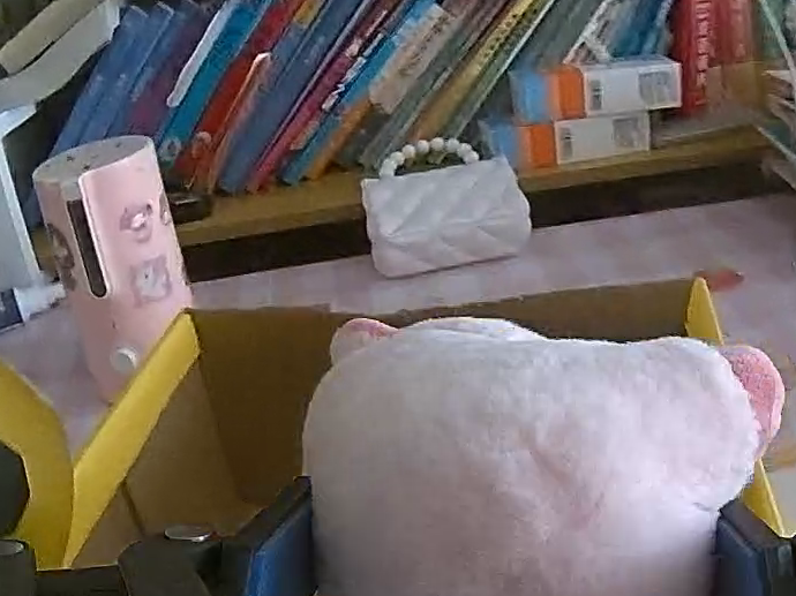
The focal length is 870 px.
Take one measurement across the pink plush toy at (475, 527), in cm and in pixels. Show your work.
Actual span ~ 5.4 cm
Edges: (315, 512), (711, 550)
Span in the image = sqrt((711 - 315)**2 + (550 - 512)**2) = 398 px
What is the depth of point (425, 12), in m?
0.755
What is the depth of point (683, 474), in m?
0.112
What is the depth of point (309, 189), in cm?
78.6
